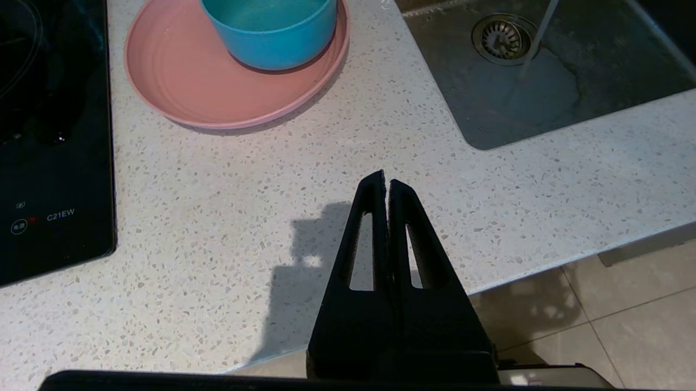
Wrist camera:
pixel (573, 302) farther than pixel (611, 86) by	65.7 cm
